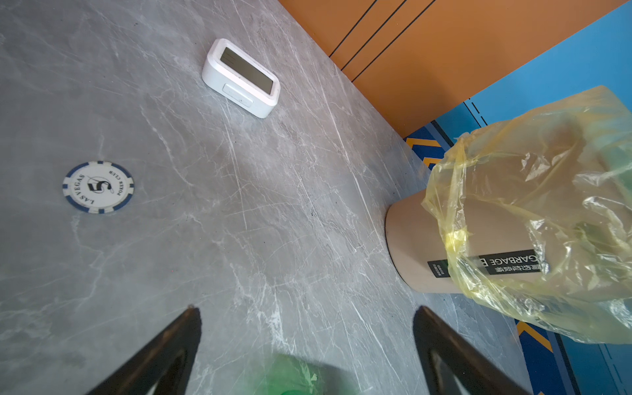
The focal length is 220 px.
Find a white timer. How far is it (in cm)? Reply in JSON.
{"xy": [241, 76], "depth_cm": 25.7}
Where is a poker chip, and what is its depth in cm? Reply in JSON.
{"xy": [98, 187], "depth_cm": 17.0}
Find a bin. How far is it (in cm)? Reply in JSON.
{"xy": [427, 246], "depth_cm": 31.7}
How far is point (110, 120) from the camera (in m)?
0.191
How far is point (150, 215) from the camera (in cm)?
18.6
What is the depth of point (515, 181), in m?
0.223
